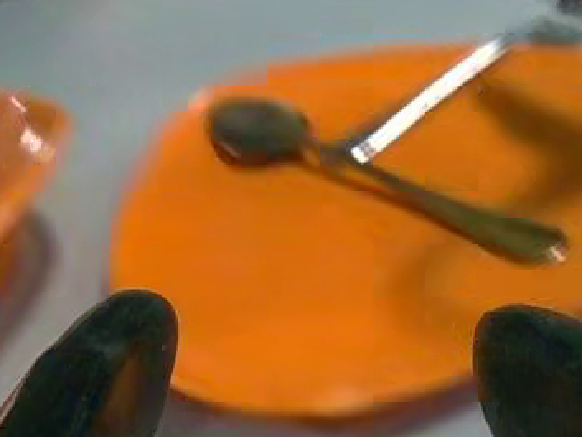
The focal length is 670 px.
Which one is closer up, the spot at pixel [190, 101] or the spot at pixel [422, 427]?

spot at pixel [422, 427]

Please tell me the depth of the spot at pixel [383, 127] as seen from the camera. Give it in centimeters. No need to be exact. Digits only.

31

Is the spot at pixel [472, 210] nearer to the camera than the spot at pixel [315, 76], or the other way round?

spot at pixel [472, 210]

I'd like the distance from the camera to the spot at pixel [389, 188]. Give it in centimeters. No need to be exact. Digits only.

28

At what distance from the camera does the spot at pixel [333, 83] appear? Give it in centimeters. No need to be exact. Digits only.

35

